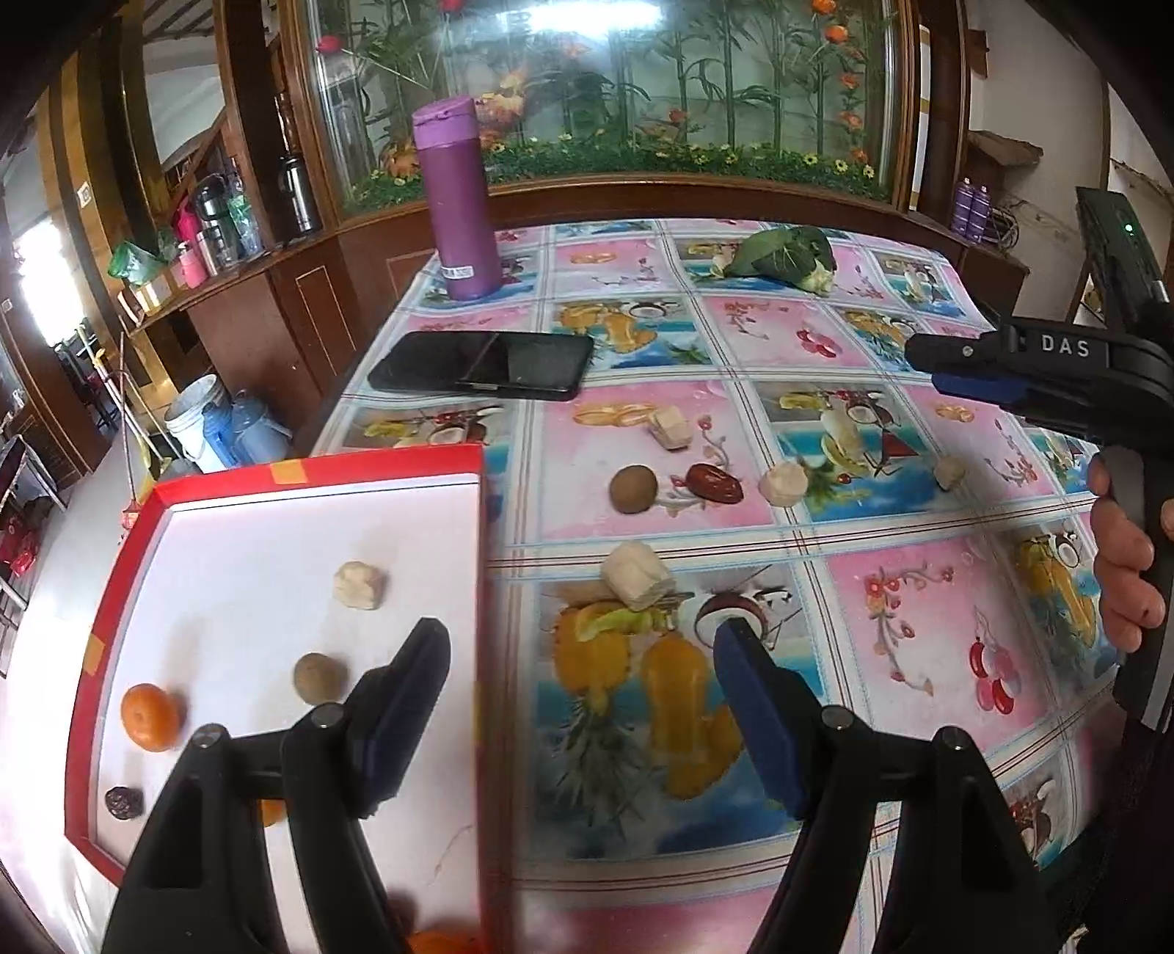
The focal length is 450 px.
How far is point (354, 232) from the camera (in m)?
1.038
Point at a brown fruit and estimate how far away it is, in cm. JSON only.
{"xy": [320, 677], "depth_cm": 15.3}
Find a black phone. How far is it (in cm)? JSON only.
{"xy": [481, 365], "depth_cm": 31.4}
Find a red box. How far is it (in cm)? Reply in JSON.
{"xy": [323, 470], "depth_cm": 23.0}
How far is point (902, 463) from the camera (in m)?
0.243
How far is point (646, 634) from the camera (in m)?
0.190
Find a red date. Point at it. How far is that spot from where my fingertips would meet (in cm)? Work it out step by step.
Where the fingertips would meet: pixel (579, 623), depth ≈ 13.1 cm
Red date: pixel (716, 485), depth ≈ 22.8 cm
Ahead = object depth - fingertip depth = 22.8 - 13.1 = 9.7 cm
Right of the fingertips ≈ 7.1 cm
Down from the fingertips ≈ -4.5 cm
Straight-line distance = sqrt(ahead^2 + right^2 + down^2) = sqrt(9.7^2 + 7.1^2 + (-4.5)^2) = 12.8 cm
